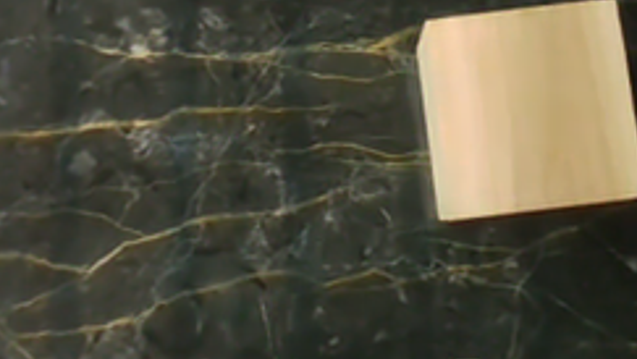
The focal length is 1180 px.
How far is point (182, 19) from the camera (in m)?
0.411
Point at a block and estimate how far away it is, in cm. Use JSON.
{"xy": [536, 150], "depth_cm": 35.1}
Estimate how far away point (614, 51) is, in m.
0.354
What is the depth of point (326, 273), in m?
0.399
